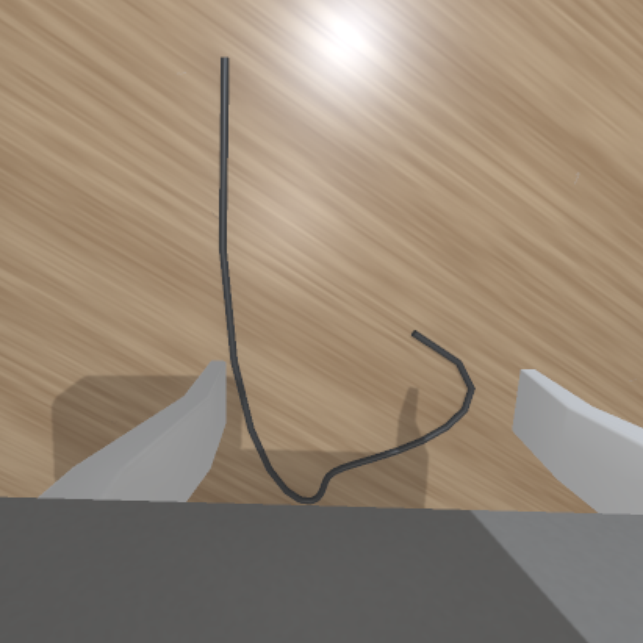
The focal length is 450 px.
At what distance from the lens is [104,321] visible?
205 mm

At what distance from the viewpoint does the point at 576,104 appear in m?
0.197

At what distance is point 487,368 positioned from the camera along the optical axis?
231 mm

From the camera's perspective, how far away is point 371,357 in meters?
0.223

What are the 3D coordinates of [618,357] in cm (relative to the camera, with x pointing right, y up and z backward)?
(14.9, -1.8, -23.6)

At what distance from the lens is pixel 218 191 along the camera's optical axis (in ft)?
0.633

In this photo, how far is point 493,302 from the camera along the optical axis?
0.725ft

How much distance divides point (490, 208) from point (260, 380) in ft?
0.443

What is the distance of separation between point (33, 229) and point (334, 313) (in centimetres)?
14.0

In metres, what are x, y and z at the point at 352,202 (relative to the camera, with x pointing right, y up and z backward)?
(0.014, 0.054, -0.200)

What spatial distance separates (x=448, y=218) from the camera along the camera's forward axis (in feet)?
0.678

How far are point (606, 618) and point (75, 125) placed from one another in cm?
21.7

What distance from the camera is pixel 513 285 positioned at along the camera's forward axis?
0.219m

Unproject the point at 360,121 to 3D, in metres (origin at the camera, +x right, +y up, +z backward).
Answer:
(0.017, 0.087, -0.190)

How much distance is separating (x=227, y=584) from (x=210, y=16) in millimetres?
203

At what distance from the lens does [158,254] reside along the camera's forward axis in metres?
0.198
